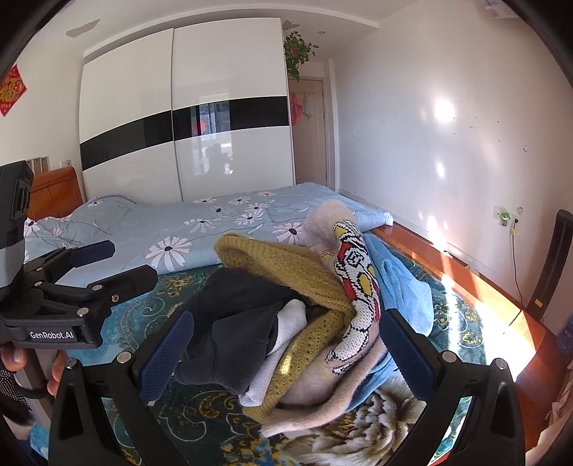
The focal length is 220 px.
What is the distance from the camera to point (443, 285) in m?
0.486

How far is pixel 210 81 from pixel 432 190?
7.138ft

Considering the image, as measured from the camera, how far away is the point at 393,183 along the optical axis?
2139 millimetres

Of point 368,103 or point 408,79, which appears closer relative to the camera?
point 408,79

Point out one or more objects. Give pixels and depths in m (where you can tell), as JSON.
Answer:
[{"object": "white garment", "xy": [290, 323], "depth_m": 0.282}, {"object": "mustard sweater", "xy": [282, 269], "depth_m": 0.294}, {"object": "light blue garment", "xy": [401, 286]}, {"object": "glossy white wardrobe", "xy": [186, 118], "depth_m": 1.523}]

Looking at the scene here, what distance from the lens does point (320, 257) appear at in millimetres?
359

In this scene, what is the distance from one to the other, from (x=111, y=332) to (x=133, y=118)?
74.41 inches

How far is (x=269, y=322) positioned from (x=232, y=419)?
183 millimetres

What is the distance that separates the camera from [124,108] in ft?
4.223

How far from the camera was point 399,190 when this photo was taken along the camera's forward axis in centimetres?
207.5

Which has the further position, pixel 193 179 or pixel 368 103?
pixel 368 103

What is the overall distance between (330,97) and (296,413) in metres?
3.802

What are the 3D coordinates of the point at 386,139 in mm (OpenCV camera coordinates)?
(1132, -1193, 2063)

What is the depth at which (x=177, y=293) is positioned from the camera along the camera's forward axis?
0.586 metres

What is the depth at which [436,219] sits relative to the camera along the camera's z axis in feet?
5.302

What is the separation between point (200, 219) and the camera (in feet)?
3.598

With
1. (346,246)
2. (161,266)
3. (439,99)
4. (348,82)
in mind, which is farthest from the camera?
(348,82)

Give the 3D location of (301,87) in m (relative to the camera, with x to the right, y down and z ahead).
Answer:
(0.260, -2.578, 2.882)
